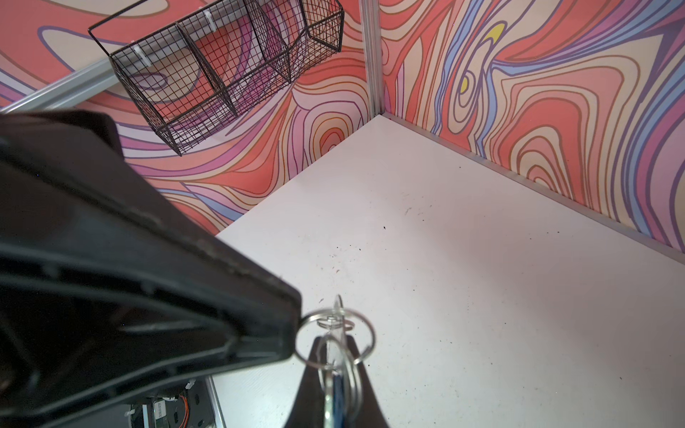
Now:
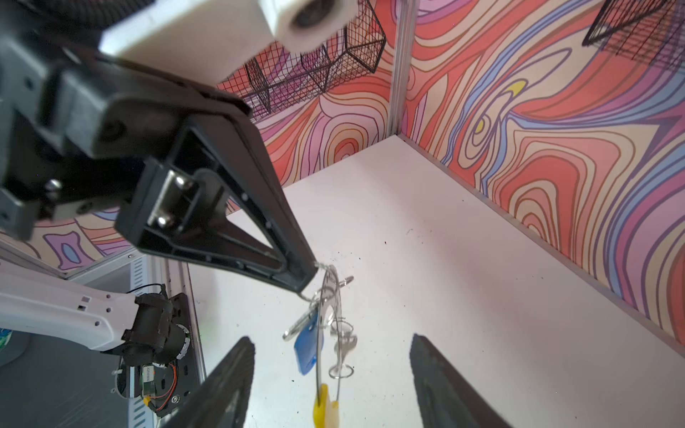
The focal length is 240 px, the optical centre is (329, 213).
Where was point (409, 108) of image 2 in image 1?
[389, 84]
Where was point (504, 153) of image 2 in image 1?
[495, 107]
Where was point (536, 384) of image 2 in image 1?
[570, 349]
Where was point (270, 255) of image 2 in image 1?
moved
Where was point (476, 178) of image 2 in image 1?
[470, 141]
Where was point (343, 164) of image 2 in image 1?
[331, 156]
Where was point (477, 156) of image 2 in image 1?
[468, 117]
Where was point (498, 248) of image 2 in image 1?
[505, 209]
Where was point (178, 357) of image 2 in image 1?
[187, 387]
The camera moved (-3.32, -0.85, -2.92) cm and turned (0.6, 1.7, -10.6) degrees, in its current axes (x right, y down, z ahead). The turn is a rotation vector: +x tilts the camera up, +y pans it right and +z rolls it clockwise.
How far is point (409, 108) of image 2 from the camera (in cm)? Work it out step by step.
In image 1: (389, 84)
Lens distortion: small, but non-square pixels can throw off triangulation
Estimated depth ≈ 76.4 cm
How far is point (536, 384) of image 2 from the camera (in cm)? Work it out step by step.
In image 1: (570, 349)
Lens distortion: small, but non-square pixels can throw off triangulation
Estimated depth ≈ 38.2 cm
